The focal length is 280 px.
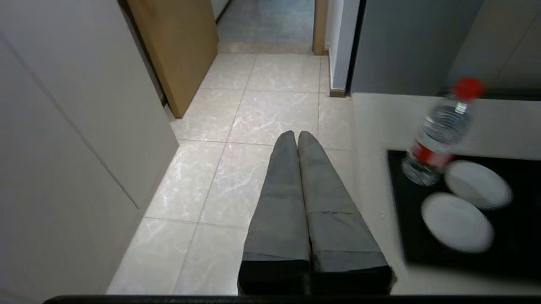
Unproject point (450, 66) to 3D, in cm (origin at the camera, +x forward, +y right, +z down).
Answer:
(157.6, 103.5, -51.6)

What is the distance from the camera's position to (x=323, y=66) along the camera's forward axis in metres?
2.517

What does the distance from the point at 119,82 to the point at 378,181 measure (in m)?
1.219

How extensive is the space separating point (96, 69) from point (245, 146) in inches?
38.48

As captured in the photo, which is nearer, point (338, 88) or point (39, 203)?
point (39, 203)

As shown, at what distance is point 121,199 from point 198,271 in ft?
1.670

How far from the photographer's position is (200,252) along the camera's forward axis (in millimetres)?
1368

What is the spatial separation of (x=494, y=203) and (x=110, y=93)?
1.367 metres

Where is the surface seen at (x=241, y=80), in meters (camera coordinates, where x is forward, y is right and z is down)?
(2.462, -0.259, -0.668)

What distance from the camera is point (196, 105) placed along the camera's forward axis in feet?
7.347

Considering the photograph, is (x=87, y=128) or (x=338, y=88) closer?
(x=87, y=128)

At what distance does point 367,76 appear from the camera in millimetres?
1676

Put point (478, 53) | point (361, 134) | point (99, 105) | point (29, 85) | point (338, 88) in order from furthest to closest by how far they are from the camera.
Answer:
point (338, 88) → point (478, 53) → point (99, 105) → point (29, 85) → point (361, 134)

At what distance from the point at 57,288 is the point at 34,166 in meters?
0.467

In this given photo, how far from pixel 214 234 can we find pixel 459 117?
1.260 metres

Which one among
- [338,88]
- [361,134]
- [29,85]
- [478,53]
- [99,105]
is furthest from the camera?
[338,88]

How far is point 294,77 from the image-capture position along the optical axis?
244.4 centimetres

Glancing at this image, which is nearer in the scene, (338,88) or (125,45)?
(125,45)

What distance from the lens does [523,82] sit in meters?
1.696

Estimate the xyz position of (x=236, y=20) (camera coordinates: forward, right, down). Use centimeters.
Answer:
(343.4, -43.1, -169.2)

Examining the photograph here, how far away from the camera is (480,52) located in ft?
5.192

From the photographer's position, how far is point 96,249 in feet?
3.848

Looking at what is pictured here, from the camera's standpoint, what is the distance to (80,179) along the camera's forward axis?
1.067 m
